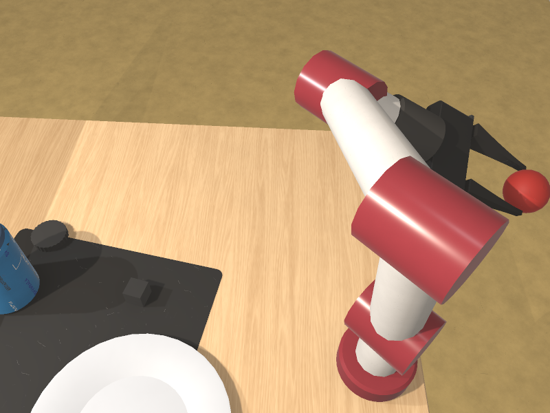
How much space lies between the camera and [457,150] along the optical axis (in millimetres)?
651

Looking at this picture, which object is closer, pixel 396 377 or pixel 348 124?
pixel 348 124

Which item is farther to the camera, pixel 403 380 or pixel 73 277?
pixel 73 277

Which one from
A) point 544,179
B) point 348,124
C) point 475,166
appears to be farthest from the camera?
point 475,166

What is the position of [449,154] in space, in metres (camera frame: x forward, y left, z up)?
(0.643, -0.232, 0.069)

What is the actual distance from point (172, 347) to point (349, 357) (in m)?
0.234

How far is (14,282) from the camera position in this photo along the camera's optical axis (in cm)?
64.6

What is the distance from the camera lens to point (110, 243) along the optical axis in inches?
30.07

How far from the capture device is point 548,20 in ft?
7.860

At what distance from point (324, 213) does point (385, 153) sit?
406 mm

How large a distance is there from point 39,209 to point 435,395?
1027 millimetres

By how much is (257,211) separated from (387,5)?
6.610ft

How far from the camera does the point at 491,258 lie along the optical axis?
4.930 feet

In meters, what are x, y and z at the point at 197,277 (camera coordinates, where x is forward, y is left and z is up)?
(0.729, 0.116, -0.107)

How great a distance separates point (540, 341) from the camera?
1.337m

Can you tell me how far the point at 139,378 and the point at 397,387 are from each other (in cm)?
32.9

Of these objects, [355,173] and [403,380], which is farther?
[403,380]

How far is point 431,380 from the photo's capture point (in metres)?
1.260

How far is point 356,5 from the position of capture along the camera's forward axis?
2.433 m

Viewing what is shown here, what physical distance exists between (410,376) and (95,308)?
440 millimetres

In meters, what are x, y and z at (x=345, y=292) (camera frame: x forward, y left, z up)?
(0.721, -0.105, -0.128)

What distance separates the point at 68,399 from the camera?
0.603 meters

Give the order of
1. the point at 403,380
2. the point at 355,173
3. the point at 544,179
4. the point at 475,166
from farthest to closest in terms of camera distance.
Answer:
the point at 475,166 → the point at 544,179 → the point at 403,380 → the point at 355,173
